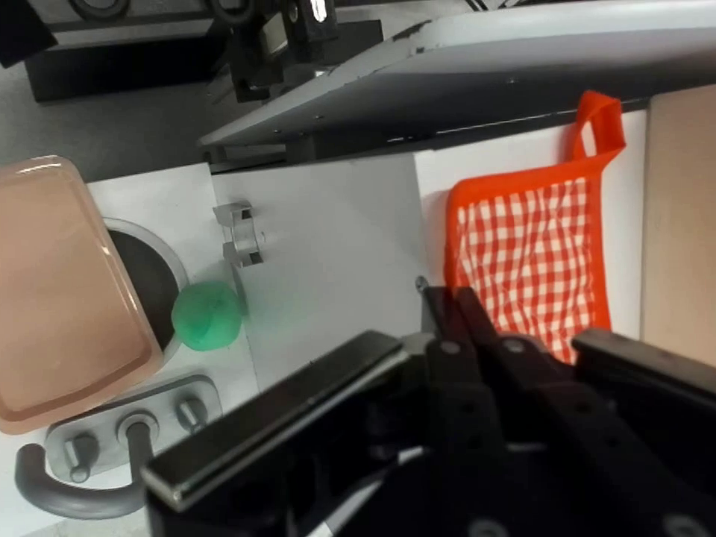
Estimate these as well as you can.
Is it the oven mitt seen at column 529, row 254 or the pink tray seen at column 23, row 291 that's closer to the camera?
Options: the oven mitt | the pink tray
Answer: the oven mitt
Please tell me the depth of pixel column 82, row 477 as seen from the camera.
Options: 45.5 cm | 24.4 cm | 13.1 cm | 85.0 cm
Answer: 45.5 cm
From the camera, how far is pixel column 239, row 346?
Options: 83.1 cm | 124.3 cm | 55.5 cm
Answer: 55.5 cm
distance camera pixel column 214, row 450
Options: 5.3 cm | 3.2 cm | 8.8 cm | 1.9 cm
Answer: 8.8 cm
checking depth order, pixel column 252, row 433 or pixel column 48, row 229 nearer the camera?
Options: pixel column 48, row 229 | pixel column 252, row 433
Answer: pixel column 252, row 433
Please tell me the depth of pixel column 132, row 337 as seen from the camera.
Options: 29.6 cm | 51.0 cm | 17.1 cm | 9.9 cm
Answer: 51.0 cm
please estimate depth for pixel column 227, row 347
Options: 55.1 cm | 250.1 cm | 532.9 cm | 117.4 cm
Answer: 55.1 cm
